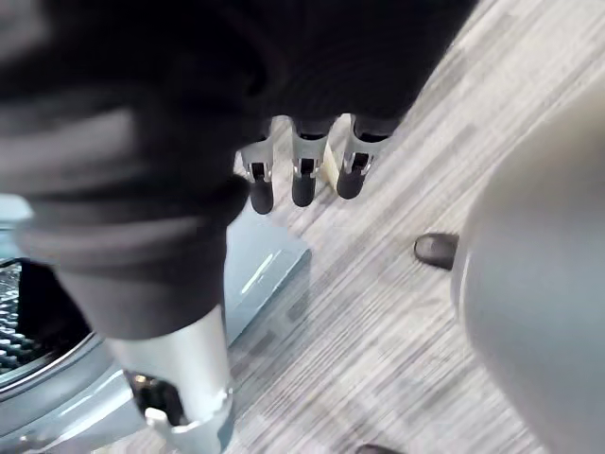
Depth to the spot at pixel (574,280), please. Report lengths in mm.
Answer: roughly 147 millimetres
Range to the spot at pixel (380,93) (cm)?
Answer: roughly 6.1 centimetres
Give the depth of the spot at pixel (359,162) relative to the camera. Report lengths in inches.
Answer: roughly 5.3 inches
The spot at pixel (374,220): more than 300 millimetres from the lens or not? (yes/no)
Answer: yes
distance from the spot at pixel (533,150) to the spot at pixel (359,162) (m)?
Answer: roughly 0.151 metres
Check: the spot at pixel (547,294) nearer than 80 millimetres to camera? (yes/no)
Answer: no
